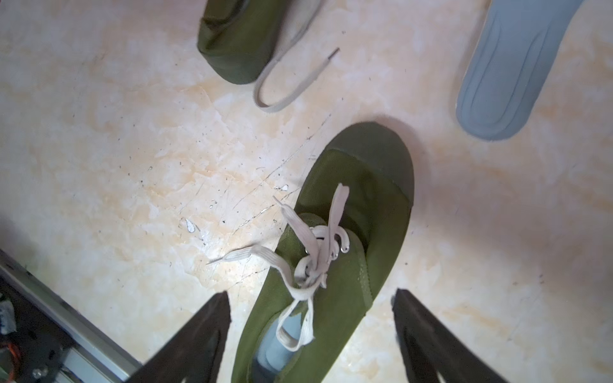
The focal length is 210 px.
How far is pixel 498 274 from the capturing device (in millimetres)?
204

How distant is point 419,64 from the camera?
0.742ft

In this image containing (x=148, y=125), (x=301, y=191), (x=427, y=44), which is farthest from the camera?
(x=148, y=125)

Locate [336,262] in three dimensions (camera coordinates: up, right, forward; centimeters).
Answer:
(-5.6, 2.3, 17.5)

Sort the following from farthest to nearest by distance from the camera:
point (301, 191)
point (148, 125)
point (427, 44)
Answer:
point (148, 125) > point (427, 44) > point (301, 191)

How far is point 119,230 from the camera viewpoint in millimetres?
258

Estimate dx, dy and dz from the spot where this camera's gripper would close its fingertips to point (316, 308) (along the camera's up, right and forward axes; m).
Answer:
(-0.038, 0.006, 0.075)

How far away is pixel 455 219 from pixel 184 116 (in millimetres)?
317

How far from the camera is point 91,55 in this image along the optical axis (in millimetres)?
280

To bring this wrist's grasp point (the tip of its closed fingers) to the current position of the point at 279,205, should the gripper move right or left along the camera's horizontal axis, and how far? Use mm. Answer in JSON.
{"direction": "left", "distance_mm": 32}

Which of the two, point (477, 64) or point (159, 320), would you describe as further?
point (159, 320)

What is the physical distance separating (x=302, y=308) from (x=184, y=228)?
0.170 m

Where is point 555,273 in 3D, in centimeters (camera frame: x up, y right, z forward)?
(-7.3, 22.9, 19.8)

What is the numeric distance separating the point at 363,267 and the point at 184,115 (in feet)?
0.831

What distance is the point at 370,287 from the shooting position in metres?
0.182

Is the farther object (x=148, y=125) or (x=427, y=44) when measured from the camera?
(x=148, y=125)

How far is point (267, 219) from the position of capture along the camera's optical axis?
23.6 centimetres

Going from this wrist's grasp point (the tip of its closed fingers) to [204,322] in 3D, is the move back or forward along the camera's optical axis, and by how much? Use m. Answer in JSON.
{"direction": "back", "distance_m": 0.020}

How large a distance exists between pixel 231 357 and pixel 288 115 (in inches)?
10.00

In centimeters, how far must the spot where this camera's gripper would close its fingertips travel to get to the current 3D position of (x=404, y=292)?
4.1

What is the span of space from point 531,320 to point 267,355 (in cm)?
24.3

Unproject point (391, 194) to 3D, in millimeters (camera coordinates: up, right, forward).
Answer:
(-5, 71, 183)

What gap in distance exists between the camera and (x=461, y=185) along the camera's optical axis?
0.700 feet

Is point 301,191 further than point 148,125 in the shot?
No

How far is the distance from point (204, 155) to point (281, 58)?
0.449ft

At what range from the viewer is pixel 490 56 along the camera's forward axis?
8.32 inches

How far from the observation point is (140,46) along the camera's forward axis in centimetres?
27.1
